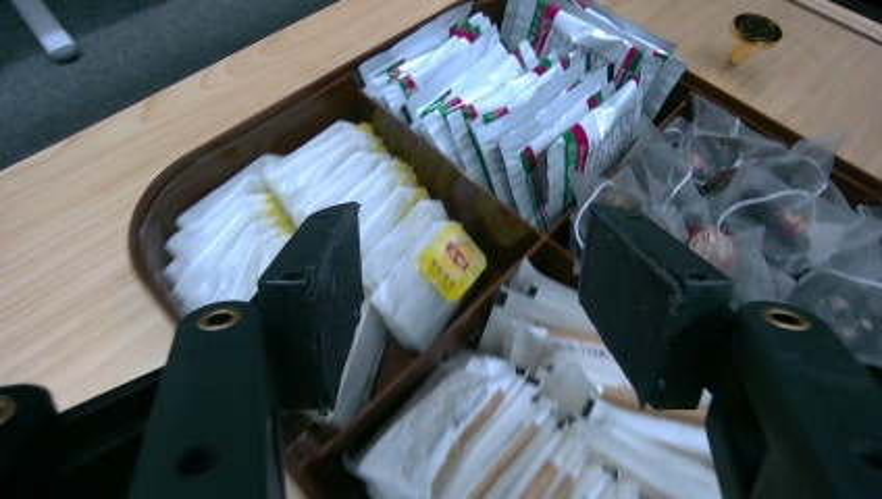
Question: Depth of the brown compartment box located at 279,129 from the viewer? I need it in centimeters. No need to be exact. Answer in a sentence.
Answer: The brown compartment box located at 279,129 has a depth from the camera of 21 centimeters.

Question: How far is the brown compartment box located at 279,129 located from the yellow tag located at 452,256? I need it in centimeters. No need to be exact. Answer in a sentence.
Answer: A string stretched from the brown compartment box located at 279,129 to the yellow tag located at 452,256 would measure 10 centimeters.

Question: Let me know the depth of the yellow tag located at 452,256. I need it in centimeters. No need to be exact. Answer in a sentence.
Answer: Seen from the camera, the yellow tag located at 452,256 lies at a depth of 21 centimeters.

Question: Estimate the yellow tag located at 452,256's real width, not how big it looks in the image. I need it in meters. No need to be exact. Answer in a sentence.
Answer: The true width of the yellow tag located at 452,256 is 0.03 meters.

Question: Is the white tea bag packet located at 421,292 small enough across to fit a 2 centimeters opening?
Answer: nope

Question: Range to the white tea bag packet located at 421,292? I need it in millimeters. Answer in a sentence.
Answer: In camera coordinates, the white tea bag packet located at 421,292 has a depth of 201 millimeters.

